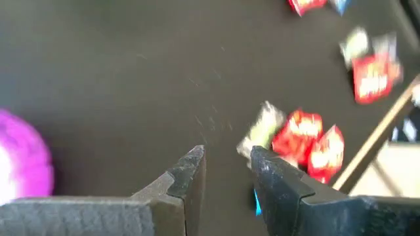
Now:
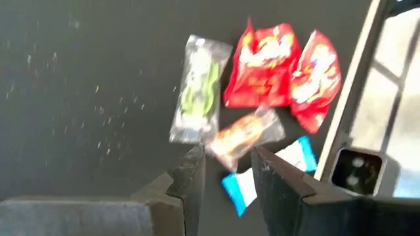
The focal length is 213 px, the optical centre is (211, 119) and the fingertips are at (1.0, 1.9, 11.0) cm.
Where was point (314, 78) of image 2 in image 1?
[327, 154]
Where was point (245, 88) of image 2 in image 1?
[285, 143]
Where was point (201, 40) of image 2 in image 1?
[271, 105]
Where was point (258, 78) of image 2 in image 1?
[295, 140]
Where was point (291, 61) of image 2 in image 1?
[316, 138]
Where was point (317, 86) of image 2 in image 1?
[327, 160]
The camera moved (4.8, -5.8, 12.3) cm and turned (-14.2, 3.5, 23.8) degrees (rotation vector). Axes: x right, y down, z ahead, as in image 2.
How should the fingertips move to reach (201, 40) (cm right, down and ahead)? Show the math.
Match in image 1: (271, 105)
Lens distortion: small
Corrected for the turn = (271, 105) rotated by (14.2, -3.5, -23.8) degrees = (238, 30)
Shift in x = 238 - 201 = 37 px
Pixels from centre = 238 - 211 = 27 px
Depth = (focal length · move right - pixels from centre · move ahead) / shift = (213 · 4.8 - 27 · 12.3) / 37 = (1022.4 - 332.1) / 37 = 690.3 / 37 = 18.7 cm
Right of the camera = (x - centre x) · depth / focal length = (201 - 211) · 18.7 / 213 = -0.9 cm
Down from the camera = (y - centre y) · depth / focal length = (40 - 119) · 18.7 / 213 = -6.9 cm
From the fingertips = (right, down, depth) - fingertips = (-0.9, -6.9, 18.7) - (1.0, 1.9, 11.0) = (-1.9, -8.8, 7.7) cm
Would the fingertips close on that exact spot? no
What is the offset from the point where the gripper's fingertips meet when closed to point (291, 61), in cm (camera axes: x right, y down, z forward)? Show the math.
Match in image 1: (316, 138)
Lens distortion: small
Corrected for the turn = (316, 138) rotated by (14.2, -3.5, -23.8) degrees = (292, 45)
Shift in y = 45 - 61 = -16 px
Pixels from centre = 45 - 119 = -74 px
Depth = (focal length · move down - pixels from centre · move ahead) / shift = (213 · (-5.8) - (-74) · 12.3) / (-16) = (-1235.4 - (-910.2)) / (-16) = -325.2 / (-16) = 20.3 cm
Right of the camera = (x - centre x) · depth / focal length = (291 - 211) · 20.3 / 213 = 7.6 cm
Down from the camera = (y - centre y) · depth / focal length = (61 - 119) · 20.3 / 213 = -5.5 cm
From the fingertips = (right, down, depth) - fingertips = (7.6, -5.5, 20.3) - (1.0, 1.9, 11.0) = (6.6, -7.4, 9.3) cm
Would the fingertips close on that exact spot? no
